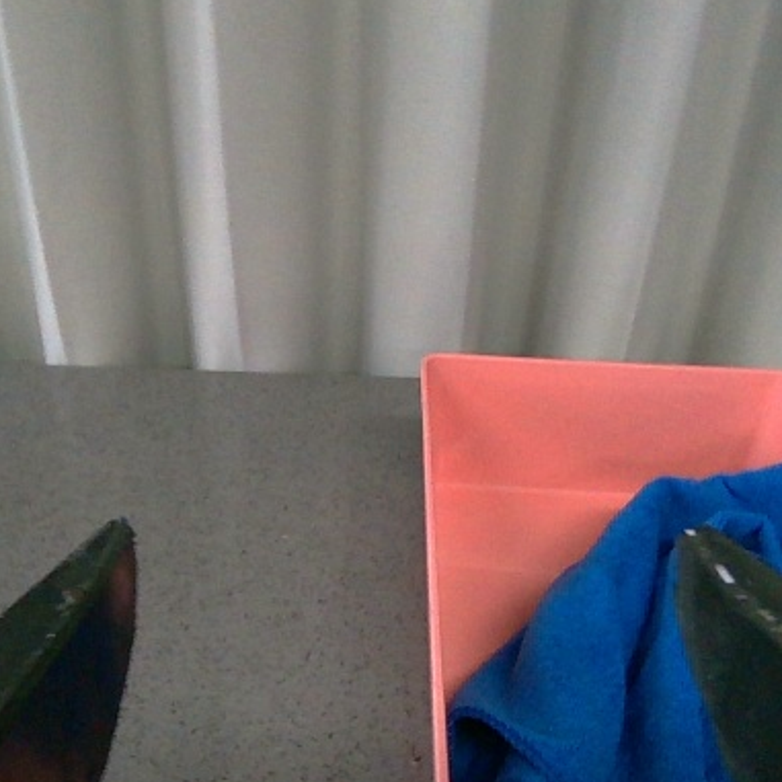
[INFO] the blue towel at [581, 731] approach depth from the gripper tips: 14.8 centimetres.
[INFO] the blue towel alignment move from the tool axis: Right 10.2 centimetres, down 24.3 centimetres.
